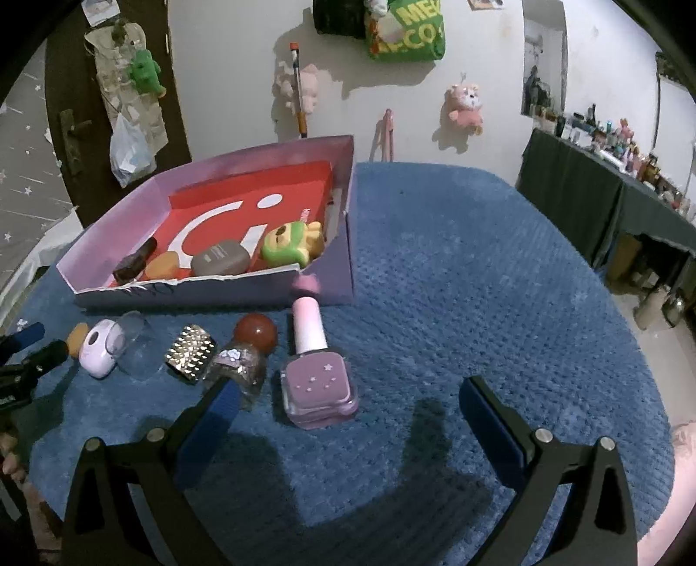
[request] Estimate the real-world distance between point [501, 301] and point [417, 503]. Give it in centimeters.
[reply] About 14.4 centimeters.
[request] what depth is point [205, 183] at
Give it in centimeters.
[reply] About 31.6 centimeters.
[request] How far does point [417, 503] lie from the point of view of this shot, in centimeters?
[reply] About 9.1 centimeters.
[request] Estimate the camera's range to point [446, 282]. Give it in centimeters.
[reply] About 18.8 centimeters.
